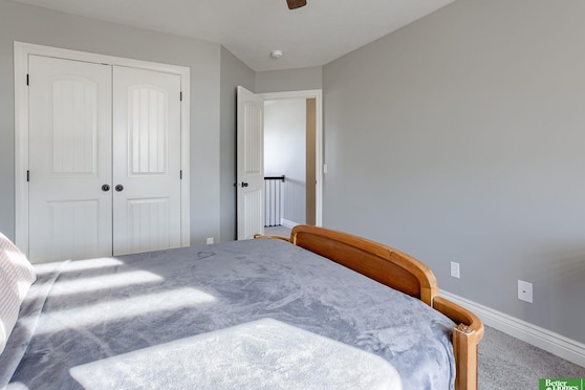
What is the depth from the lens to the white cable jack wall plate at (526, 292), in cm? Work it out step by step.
Edges: (525, 281), (525, 301)
Actual size across the line of sight ≈ 13.4 cm
Size in pixels = 301 - 281 = 20 px
Focal length ≈ 300 px
Distance = focal length * actual size / size in pixels = 300 * 13.4 / 20 = 201.0 cm
